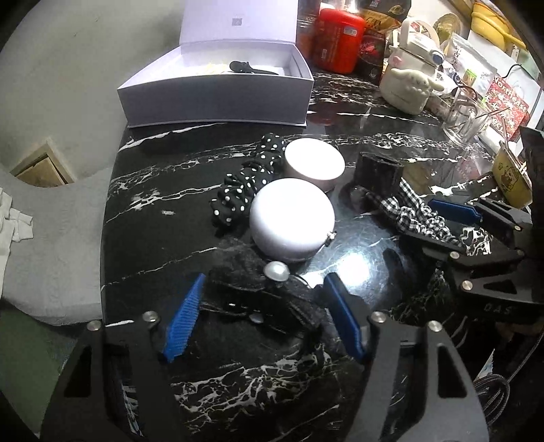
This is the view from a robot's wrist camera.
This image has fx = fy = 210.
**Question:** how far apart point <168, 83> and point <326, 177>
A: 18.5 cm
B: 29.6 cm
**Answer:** A

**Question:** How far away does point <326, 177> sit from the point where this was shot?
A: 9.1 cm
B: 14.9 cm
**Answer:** B

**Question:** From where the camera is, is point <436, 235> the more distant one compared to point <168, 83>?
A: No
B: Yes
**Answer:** A

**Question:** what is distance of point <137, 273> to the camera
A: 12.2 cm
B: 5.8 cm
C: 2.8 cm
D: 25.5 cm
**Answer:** A

